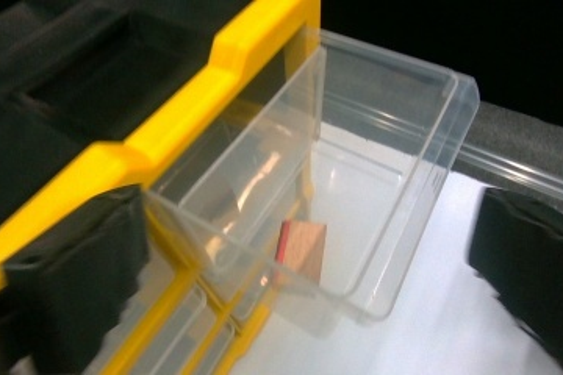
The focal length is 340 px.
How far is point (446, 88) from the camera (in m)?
0.160
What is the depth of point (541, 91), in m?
1.094
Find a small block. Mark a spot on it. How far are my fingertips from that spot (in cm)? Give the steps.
Where the fingertips would meet: pixel (305, 210), depth: about 11.4 cm
Small block: pixel (301, 252), depth: about 17.5 cm
Ahead = object depth - fingertip depth = 17.5 - 11.4 = 6.1 cm
Right of the fingertips: about 0.3 cm
Down from the fingertips: about 2.6 cm
Distance = sqrt(ahead^2 + right^2 + down^2) = sqrt(6.1^2 + 0.3^2 + 2.6^2) = 6.6 cm
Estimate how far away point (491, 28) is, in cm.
101.7
